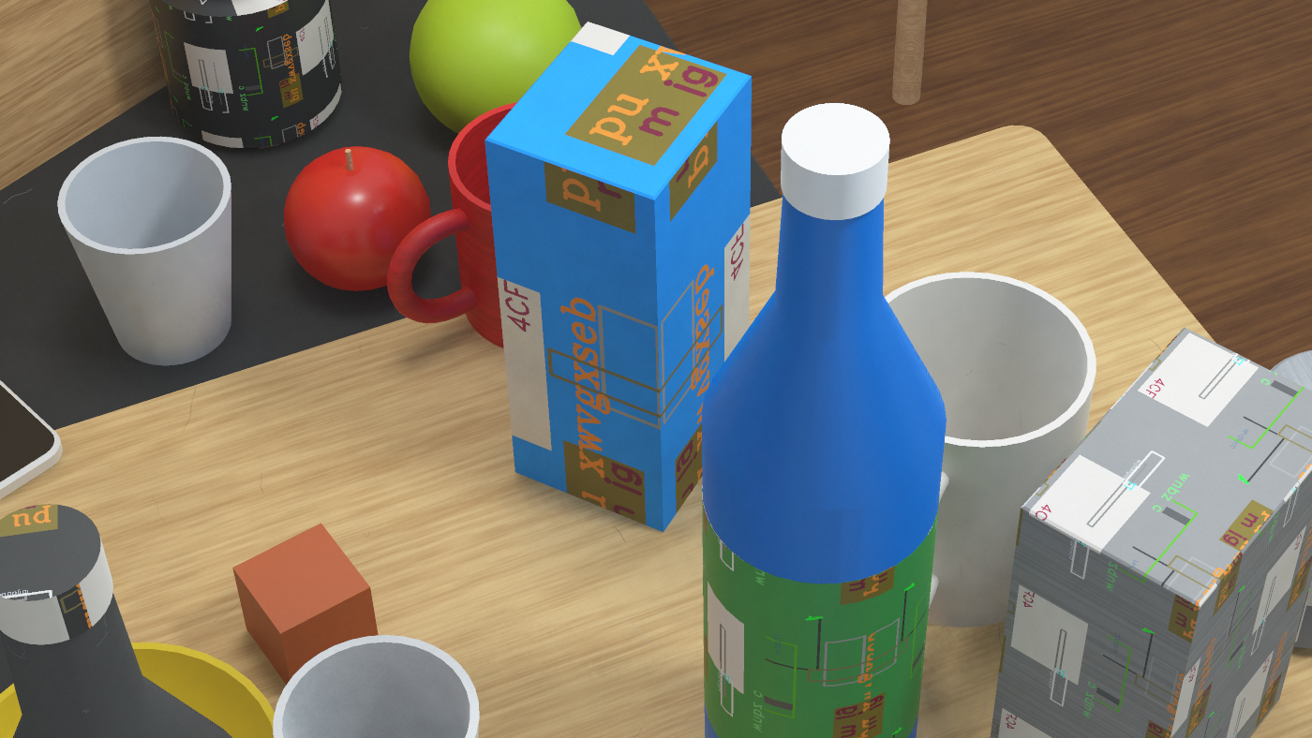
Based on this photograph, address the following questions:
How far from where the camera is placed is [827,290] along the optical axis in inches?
28.65

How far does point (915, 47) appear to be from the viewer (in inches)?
96.64

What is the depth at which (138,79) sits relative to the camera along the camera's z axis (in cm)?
117.5

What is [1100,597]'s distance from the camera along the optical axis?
0.799 metres

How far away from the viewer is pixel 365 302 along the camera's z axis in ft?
3.579

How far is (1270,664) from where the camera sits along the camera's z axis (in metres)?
0.895

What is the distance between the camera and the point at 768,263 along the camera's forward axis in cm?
110.1

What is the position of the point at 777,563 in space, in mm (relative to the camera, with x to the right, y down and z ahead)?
(38, 60, 787)

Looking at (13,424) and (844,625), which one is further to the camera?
(13,424)

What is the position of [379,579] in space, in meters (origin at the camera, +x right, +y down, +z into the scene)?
(-0.107, 0.082, 0.986)

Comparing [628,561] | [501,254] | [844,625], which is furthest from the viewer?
[628,561]

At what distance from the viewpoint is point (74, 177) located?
1037 millimetres

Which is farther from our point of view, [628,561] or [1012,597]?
[628,561]

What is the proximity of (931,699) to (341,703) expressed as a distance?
0.224 metres

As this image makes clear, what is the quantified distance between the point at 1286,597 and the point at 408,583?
1.091ft

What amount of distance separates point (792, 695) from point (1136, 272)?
0.339 meters

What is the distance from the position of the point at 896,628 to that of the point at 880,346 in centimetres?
11.6
